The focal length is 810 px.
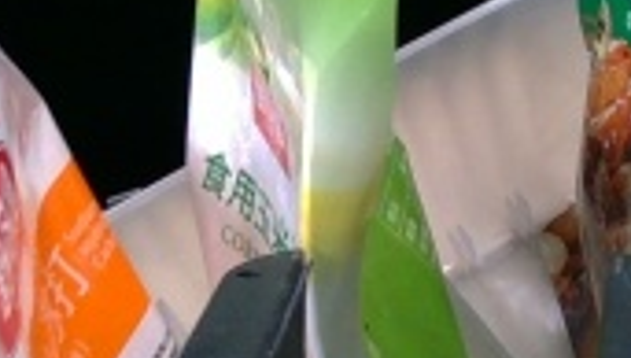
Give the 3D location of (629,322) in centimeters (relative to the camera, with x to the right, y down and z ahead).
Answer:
(3.7, 1.7, 9.0)

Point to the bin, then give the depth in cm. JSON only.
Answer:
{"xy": [481, 53], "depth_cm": 26.2}

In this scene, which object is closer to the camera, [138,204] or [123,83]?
[138,204]

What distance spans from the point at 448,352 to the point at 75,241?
0.302 feet

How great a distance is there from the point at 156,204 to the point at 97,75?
2.148 ft

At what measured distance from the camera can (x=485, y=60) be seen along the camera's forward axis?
0.264 metres

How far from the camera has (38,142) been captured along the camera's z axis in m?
0.194

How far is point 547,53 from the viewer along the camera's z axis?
0.265m

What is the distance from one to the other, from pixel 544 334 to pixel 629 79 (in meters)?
0.097

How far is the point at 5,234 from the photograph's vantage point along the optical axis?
0.600 feet

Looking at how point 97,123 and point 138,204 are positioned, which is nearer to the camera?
point 138,204

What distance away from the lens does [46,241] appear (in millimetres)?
189

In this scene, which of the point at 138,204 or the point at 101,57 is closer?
the point at 138,204

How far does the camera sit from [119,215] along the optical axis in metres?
0.259

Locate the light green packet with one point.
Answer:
[333,35]

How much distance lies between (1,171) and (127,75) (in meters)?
0.732

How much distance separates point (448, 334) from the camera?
0.168 meters

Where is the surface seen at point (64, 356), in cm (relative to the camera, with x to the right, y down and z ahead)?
(-5.7, 4.1, 18.5)

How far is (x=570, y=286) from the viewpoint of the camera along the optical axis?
0.268 metres
